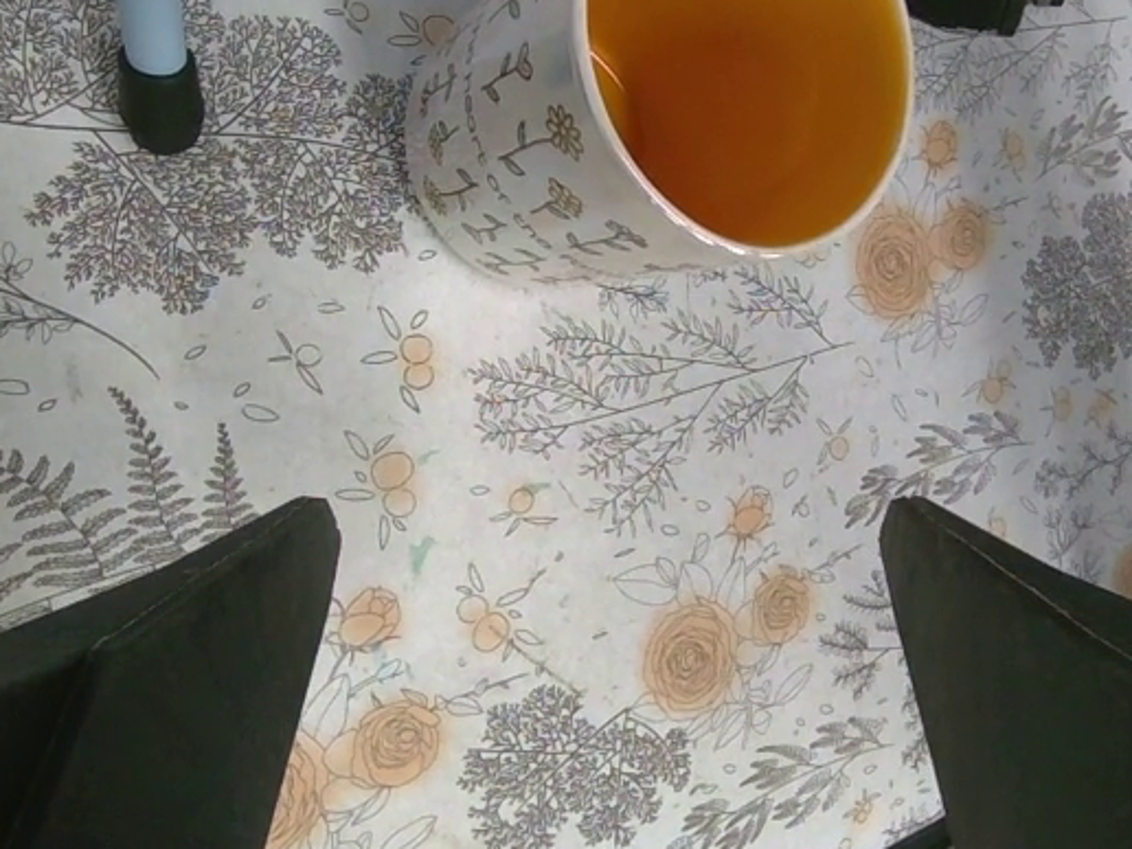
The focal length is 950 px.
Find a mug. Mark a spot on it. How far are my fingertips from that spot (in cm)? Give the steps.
Where the fingertips would meet: pixel (613, 506), depth ≈ 14.9 cm
Mug: pixel (659, 119), depth ≈ 27.2 cm
Ahead = object depth − fingertip depth = 27.2 − 14.9 = 12.3 cm
Right of the fingertips ≈ 1.1 cm
Down from the fingertips ≈ -9.6 cm
Straight-line distance = √(ahead² + right² + down²) = √(12.3² + 1.1² + (-9.6)²) = 15.6 cm
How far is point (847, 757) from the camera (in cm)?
37.1
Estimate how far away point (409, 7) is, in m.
0.278
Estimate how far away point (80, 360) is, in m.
0.239
